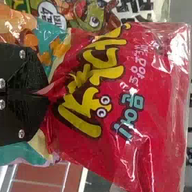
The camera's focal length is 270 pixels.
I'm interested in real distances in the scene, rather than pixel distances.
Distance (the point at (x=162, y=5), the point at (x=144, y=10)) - 3.4 centimeters
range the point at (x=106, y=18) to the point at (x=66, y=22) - 5.3 centimeters
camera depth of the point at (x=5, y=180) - 37.6 centimeters
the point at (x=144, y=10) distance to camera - 36.5 centimeters
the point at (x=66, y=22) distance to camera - 35.8 centimeters
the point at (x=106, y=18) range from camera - 35.9 centimeters
